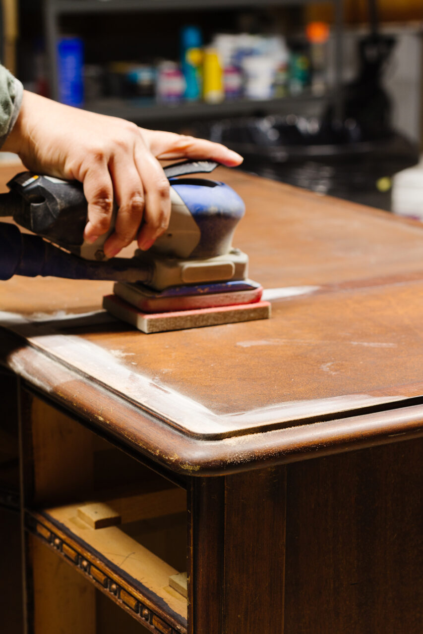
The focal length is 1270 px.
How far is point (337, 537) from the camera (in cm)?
212.6
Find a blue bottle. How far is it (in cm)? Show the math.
Location: (192, 61)
Opposite edges: (190, 26), (193, 100)
Size in the image = sqrt((193 - 190)**2 + (100 - 26)**2) = 74 px
True size ~ 25.0 cm
Distance = focal length * true size / size in the image = 1270 * 25.0 / 74 = 429.1 cm
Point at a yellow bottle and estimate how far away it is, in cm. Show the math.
Location: (212, 77)
Opposite edges: (210, 48), (214, 103)
Size in the image = sqrt((214 - 210)**2 + (103 - 48)**2) = 55 px
True size ~ 18.5 cm
Distance = focal length * true size / size in the image = 1270 * 18.5 / 55 = 427.2 cm
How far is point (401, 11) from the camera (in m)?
4.644
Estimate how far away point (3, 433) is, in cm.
234.7
